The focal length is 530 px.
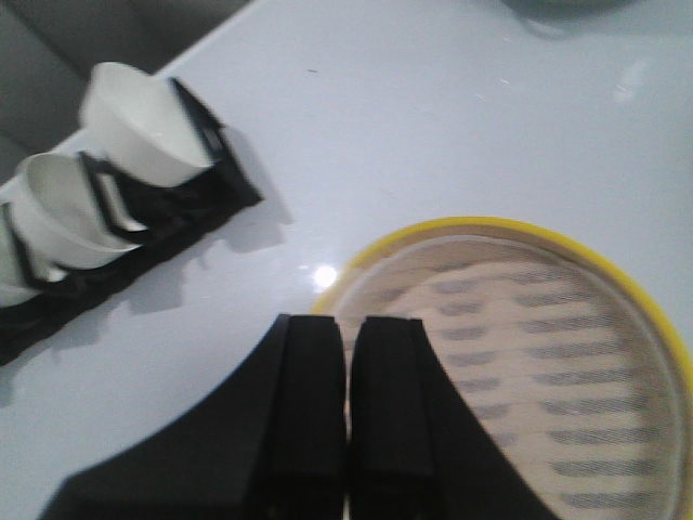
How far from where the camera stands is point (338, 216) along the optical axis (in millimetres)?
493

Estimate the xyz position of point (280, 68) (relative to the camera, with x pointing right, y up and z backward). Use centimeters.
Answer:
(-7.2, 18.2, -58.0)

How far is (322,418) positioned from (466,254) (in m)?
0.270

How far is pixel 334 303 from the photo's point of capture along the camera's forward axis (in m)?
0.321

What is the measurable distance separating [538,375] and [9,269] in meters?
0.457

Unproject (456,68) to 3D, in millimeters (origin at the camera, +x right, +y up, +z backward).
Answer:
(104, 160, -510)

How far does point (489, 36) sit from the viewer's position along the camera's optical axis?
0.510 m

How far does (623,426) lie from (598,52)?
32.7 cm

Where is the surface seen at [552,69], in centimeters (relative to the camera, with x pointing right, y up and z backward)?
(18.3, 14.8, -47.7)

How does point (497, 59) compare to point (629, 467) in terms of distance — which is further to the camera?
point (497, 59)

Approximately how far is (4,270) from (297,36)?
14.64 inches

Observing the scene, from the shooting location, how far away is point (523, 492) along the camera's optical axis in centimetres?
6.8

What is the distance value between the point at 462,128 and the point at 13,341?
1.615 feet

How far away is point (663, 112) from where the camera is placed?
432mm

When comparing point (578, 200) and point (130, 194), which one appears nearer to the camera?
point (578, 200)

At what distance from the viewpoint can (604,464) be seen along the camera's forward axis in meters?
0.283

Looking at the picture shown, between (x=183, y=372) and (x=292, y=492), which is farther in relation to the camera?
(x=183, y=372)

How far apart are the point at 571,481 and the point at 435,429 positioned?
0.826 ft

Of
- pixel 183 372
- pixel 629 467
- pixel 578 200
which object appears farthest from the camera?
pixel 183 372

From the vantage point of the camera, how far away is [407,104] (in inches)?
20.17

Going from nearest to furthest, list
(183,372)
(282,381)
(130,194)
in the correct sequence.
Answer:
(282,381), (183,372), (130,194)

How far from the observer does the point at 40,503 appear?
19.03 inches

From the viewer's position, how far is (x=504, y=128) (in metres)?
0.472
